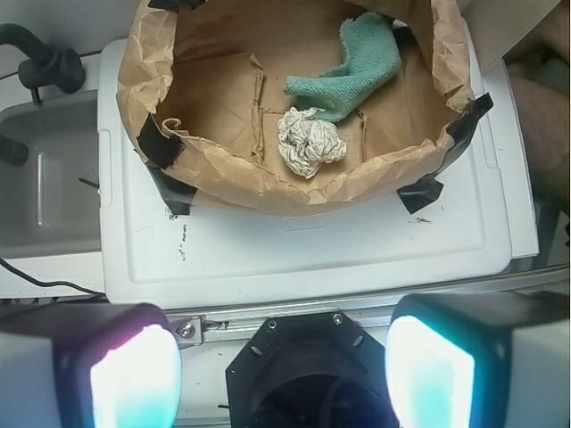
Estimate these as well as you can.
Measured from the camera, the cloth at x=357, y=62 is 0.280 m away.
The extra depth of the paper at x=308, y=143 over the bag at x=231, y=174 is 0.102 m.
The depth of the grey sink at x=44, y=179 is 0.366 m.
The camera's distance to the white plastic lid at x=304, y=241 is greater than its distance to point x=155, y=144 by 0.114 m.
